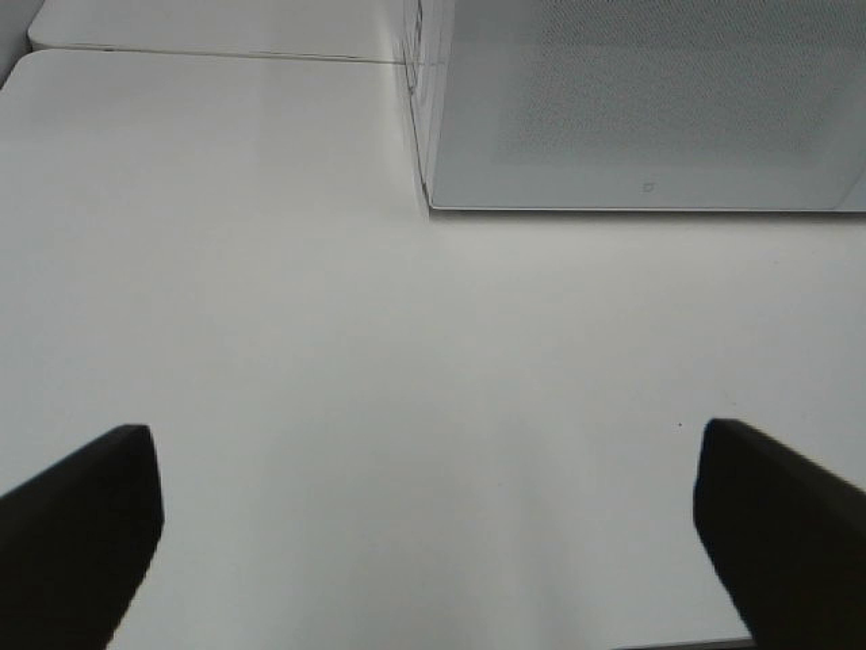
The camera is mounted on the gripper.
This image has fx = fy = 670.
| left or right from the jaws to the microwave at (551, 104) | right |
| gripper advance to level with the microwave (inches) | 14.5 |
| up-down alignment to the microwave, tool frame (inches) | up: 1.3 |
